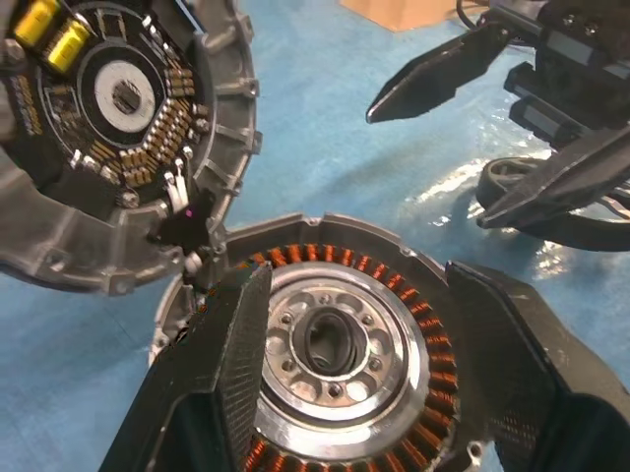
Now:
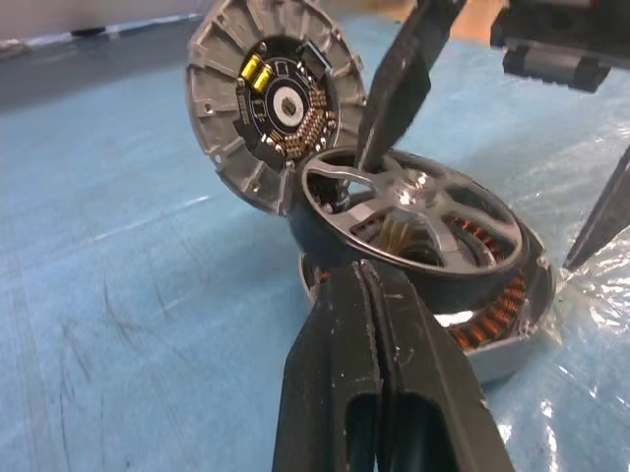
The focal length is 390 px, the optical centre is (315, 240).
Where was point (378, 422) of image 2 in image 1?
on the gripper
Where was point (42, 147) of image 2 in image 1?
out of view
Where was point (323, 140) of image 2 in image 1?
[187, 150]
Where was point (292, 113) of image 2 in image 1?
[134, 109]
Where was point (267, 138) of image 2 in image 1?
[83, 157]
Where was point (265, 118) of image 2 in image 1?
[77, 120]
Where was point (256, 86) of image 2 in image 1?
[53, 58]
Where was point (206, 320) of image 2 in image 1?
out of view
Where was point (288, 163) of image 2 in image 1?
[128, 197]
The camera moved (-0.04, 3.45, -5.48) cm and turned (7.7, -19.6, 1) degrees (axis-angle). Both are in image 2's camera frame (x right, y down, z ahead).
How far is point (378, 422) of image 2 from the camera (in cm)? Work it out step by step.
In image 1: it moves with the camera, so can't triangulate
Estimated depth ≈ 6.1 cm
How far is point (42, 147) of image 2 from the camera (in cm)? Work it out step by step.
In image 1: out of view, so can't triangulate
Estimated depth ≈ 30.7 cm
